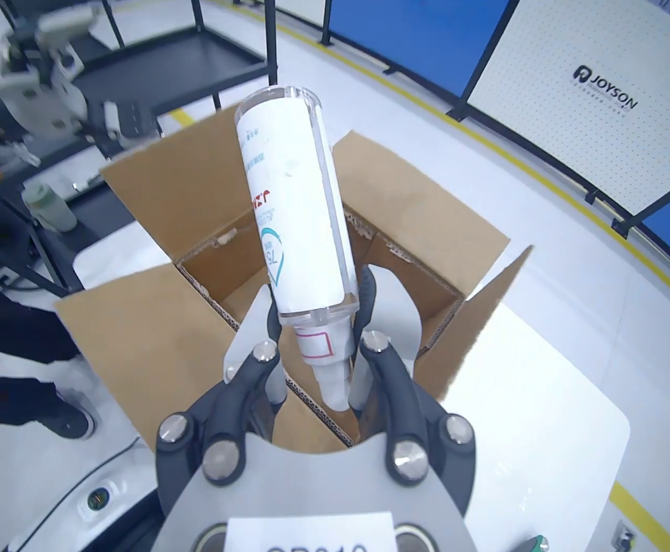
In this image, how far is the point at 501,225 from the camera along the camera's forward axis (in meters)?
1.549

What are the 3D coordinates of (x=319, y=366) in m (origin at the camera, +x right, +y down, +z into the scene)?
(-0.008, 0.043, 0.116)

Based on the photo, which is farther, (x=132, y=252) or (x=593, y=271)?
(x=593, y=271)

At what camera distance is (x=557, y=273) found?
1.436 meters

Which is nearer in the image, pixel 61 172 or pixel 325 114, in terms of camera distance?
pixel 61 172

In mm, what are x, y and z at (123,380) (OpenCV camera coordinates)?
(-183, 92, 209)

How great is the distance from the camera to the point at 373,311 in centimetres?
10.0

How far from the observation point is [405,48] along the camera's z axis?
6.606 feet

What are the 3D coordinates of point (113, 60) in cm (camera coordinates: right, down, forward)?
(-61.5, -60.2, 62.5)

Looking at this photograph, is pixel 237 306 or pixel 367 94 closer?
pixel 237 306

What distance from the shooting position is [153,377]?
220 millimetres

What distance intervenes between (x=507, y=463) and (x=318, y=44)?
10.648 ft

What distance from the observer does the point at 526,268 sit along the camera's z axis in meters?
1.419

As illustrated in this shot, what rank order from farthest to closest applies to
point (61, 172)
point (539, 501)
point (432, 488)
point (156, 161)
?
point (61, 172)
point (539, 501)
point (156, 161)
point (432, 488)

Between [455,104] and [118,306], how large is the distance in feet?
8.506

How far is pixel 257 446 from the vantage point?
0.060m

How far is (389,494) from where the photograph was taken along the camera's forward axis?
0.052m

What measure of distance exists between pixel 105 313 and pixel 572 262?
6.835ft

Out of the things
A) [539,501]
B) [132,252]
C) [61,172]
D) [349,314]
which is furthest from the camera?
[61,172]

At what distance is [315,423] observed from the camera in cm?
24.3

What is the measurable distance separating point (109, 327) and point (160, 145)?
0.631 feet

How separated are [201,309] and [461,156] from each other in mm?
2069

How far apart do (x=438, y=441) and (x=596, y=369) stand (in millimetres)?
1747
